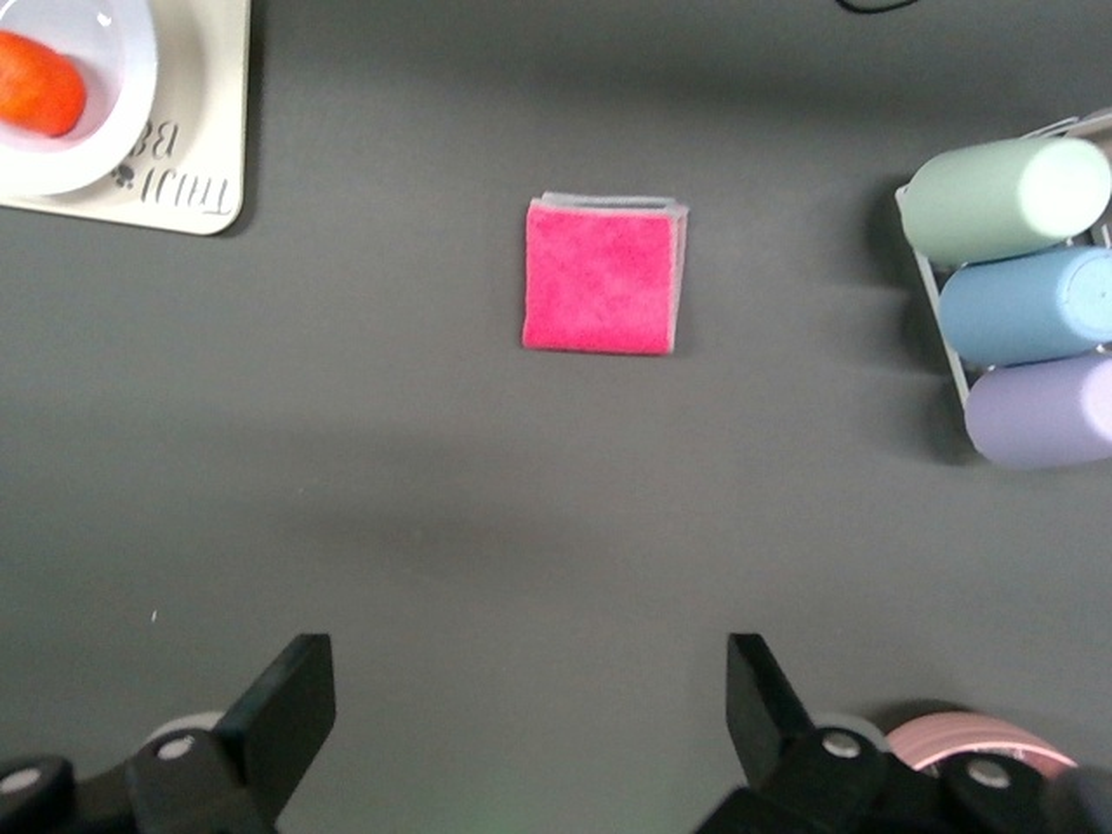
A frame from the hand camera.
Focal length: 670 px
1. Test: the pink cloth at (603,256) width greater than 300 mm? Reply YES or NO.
NO.
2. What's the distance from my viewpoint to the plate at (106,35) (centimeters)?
54.0
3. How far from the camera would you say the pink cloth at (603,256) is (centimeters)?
52.4
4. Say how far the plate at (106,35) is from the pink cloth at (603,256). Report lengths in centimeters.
44.1
